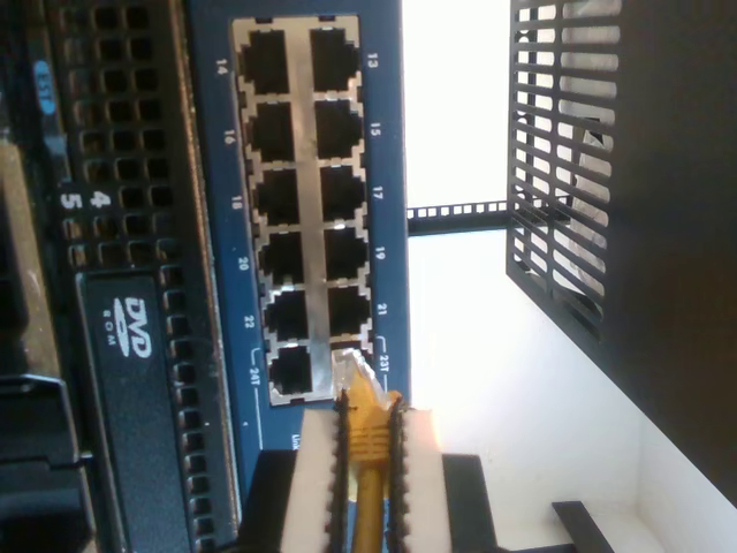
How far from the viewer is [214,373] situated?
0.505ft

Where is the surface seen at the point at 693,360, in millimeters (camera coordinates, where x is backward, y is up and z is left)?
(-333, -41, -149)

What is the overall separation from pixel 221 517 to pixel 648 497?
10.569 feet

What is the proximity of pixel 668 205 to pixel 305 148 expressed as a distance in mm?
246

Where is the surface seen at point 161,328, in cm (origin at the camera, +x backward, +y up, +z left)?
(-14.9, -1.2, 4.6)

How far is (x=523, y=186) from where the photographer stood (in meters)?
0.56

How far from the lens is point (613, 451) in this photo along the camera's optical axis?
2857 mm

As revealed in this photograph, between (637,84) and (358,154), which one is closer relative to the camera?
(358,154)

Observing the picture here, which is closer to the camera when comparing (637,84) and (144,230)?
(144,230)

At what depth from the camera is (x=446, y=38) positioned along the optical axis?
0.78 metres

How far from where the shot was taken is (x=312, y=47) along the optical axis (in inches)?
5.73

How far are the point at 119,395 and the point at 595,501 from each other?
3.12m

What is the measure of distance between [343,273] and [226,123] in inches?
1.66

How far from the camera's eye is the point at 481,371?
98.70 inches

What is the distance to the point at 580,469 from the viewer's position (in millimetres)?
2873

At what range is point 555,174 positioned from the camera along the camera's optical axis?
1.589ft

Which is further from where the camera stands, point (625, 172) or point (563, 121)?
point (563, 121)

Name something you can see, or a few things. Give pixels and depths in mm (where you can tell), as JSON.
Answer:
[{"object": "black perforated panel", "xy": [576, 173], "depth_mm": 448}, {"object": "blue switch", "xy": [220, 207], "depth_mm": 152}, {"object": "DVD drive", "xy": [139, 324], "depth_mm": 148}, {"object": "yellow-orange cable", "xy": [369, 472]}]
